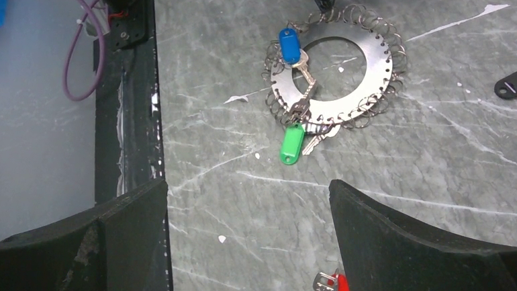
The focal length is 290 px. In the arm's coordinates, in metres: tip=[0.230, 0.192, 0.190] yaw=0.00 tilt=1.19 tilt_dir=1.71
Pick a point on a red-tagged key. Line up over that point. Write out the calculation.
Red-tagged key: at (333, 290)
Spot straight below the gripper: (310, 214)
Error right in the image ~ 0.020 m
Error up in the image ~ -0.074 m
Image right, in the arm's axes = (cos(yaw), sin(yaw)) = (cos(0.00), sin(0.00)) = (1.000, 0.000)
Image up, in the arm's axes = (-sin(yaw), cos(yaw)) = (0.000, 1.000)
Move = error right * image right + error up * image up = 0.020 * (1.000, 0.000) + (-0.074) * (0.000, 1.000) = (0.020, -0.074) m
Goal = tip + move = (0.230, 0.192) + (0.020, -0.074) = (0.250, 0.118) m
Length of the move = sqrt(0.020**2 + (-0.074)**2) = 0.077 m
Lined up before the move (within 0.02 m)? 0.077 >= 0.02, so no
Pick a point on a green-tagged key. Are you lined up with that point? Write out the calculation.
Green-tagged key: at (292, 144)
Spot straight below the gripper: (310, 214)
Error right in the image ~ -0.014 m
Error up in the image ~ 0.080 m
Image right, in the arm's axes = (cos(yaw), sin(yaw)) = (cos(0.00), sin(0.00)) = (1.000, 0.000)
Image up, in the arm's axes = (-sin(yaw), cos(yaw)) = (0.000, 1.000)
Move = error right * image right + error up * image up = -0.014 * (1.000, 0.000) + 0.080 * (0.000, 1.000) = (-0.014, 0.080) m
Goal = tip + move = (0.230, 0.192) + (-0.014, 0.080) = (0.216, 0.272) m
Length of the move = sqrt((-0.014)**2 + 0.080**2) = 0.081 m
Lined up (within 0.02 m)? 0.081 >= 0.02, so no
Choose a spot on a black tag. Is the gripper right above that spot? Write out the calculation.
Black tag: at (516, 80)
Spot straight below the gripper: (310, 214)
Error right in the image ~ 0.207 m
Error up in the image ~ 0.120 m
Image right, in the arm's axes = (cos(yaw), sin(yaw)) = (cos(0.00), sin(0.00)) = (1.000, 0.000)
Image up, in the arm's axes = (-sin(yaw), cos(yaw)) = (0.000, 1.000)
Move = error right * image right + error up * image up = 0.207 * (1.000, 0.000) + 0.120 * (0.000, 1.000) = (0.207, 0.120) m
Goal = tip + move = (0.230, 0.192) + (0.207, 0.120) = (0.437, 0.312) m
Length of the move = sqrt(0.207**2 + 0.120**2) = 0.239 m
Lined up (within 0.02 m)? 0.239 >= 0.02, so no
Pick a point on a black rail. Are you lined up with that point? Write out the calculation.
Black rail: at (128, 126)
Spot straight below the gripper: (310, 214)
Error right in the image ~ -0.263 m
Error up in the image ~ 0.138 m
Image right, in the arm's axes = (cos(yaw), sin(yaw)) = (cos(0.00), sin(0.00)) = (1.000, 0.000)
Image up, in the arm's axes = (-sin(yaw), cos(yaw)) = (0.000, 1.000)
Move = error right * image right + error up * image up = -0.263 * (1.000, 0.000) + 0.138 * (0.000, 1.000) = (-0.263, 0.138) m
Goal = tip + move = (0.230, 0.192) + (-0.263, 0.138) = (-0.033, 0.330) m
Length of the move = sqrt((-0.263)**2 + 0.138**2) = 0.297 m
Lined up (within 0.02 m)? 0.297 >= 0.02, so no
